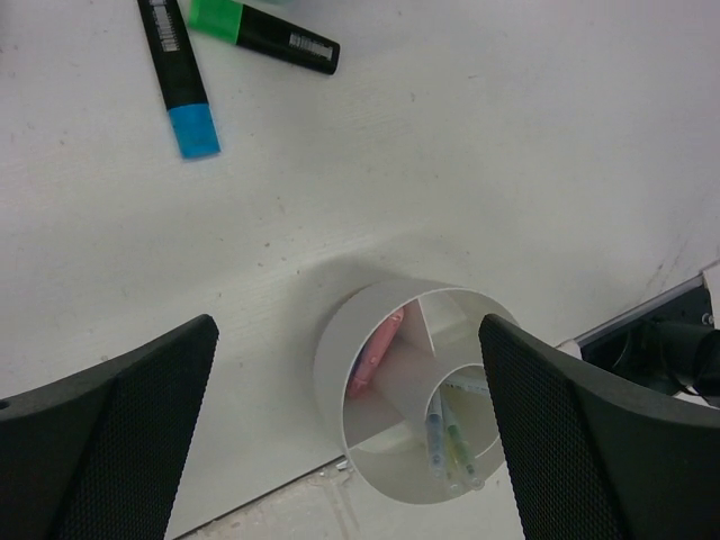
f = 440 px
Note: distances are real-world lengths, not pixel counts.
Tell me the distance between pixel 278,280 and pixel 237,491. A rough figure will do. ~167 millimeters.
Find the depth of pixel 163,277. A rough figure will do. ~306 millimeters.
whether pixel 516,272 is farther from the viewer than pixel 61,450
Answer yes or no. Yes.
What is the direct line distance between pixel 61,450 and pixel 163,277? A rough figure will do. ~250 millimeters.
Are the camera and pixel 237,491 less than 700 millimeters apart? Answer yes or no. Yes.
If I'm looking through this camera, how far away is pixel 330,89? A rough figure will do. ~337 millimeters.
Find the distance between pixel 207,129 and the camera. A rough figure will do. ~295 millimeters.
